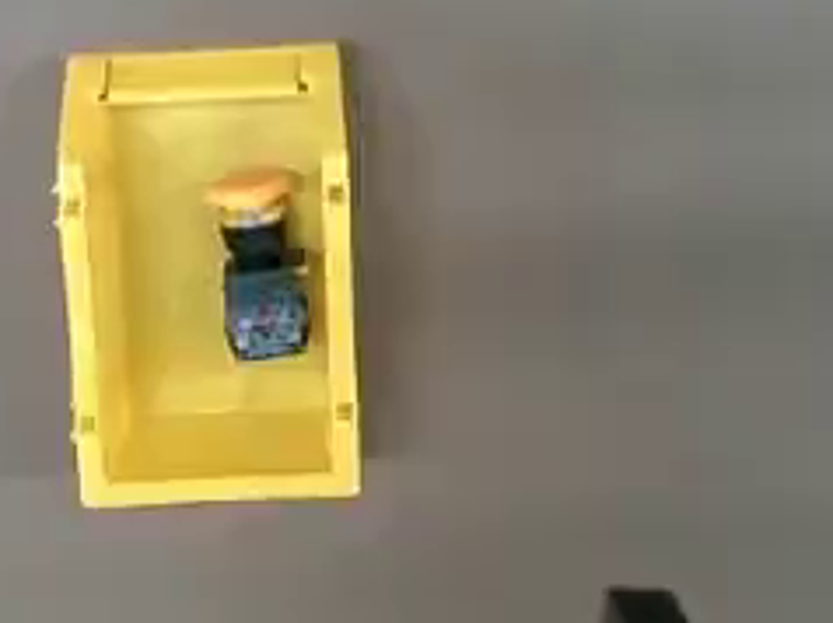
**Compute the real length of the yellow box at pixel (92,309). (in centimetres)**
18.6 centimetres

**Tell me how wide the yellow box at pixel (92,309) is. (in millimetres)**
117 millimetres

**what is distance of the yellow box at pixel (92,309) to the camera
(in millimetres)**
547 millimetres

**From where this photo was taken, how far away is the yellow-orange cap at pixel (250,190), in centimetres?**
58.7 centimetres

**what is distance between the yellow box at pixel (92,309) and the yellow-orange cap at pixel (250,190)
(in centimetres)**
8.8 centimetres

